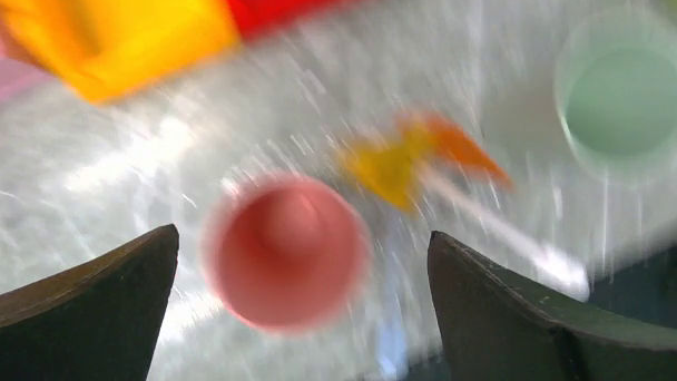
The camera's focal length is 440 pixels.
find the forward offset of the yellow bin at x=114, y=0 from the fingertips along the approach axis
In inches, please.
9.8 in.

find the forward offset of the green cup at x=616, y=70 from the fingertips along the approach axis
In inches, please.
6.5 in.

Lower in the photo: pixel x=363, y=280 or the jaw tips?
Pixel x=363, y=280.

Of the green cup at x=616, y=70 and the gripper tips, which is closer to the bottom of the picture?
The gripper tips.

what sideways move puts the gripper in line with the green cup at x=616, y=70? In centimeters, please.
Right by 20.2 cm.

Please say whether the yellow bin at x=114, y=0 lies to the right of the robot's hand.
No.

